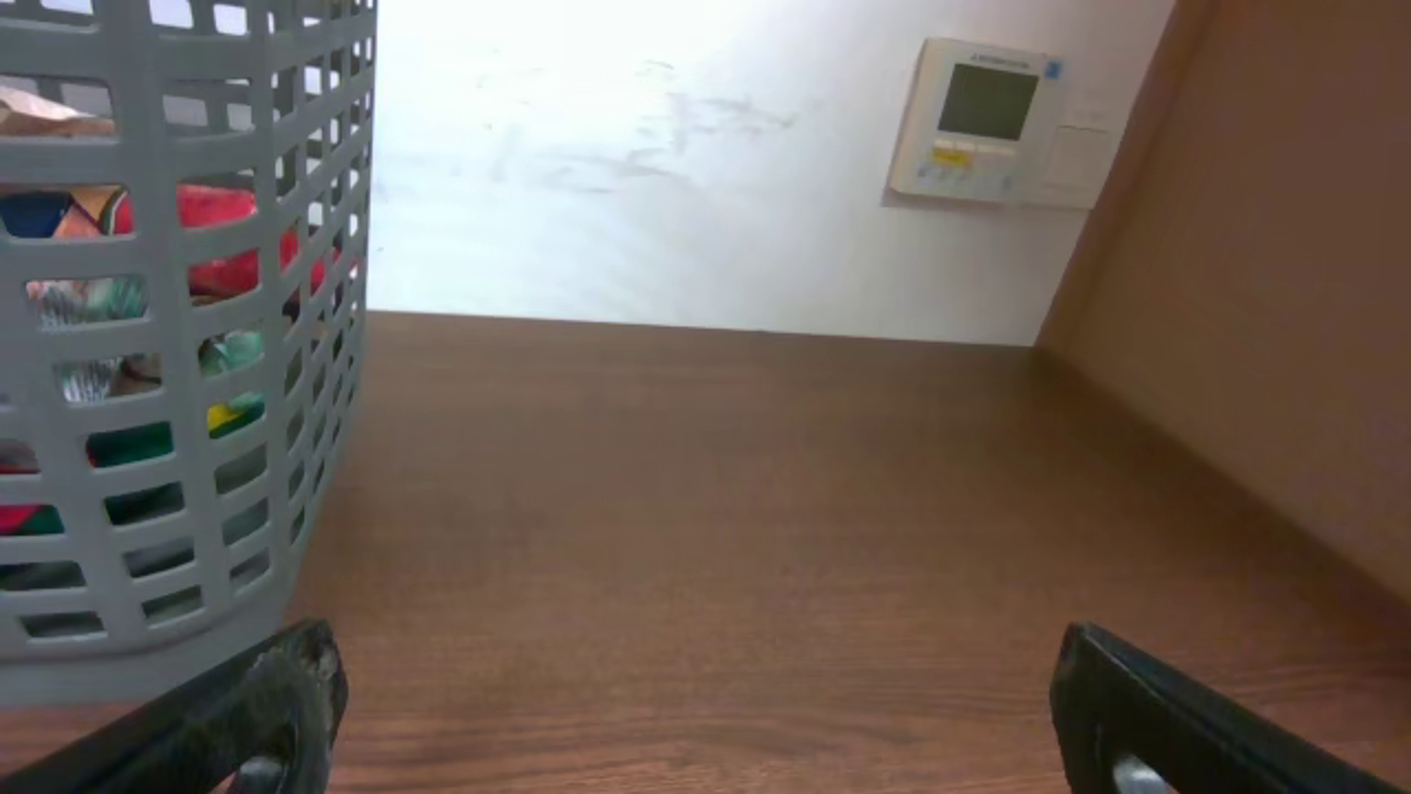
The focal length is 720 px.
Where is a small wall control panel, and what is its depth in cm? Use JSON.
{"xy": [984, 122], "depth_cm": 62.0}
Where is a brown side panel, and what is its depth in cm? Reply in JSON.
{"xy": [1277, 287], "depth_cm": 54.0}
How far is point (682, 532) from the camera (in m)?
0.393
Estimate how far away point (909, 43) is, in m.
0.575
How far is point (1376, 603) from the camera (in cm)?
44.0
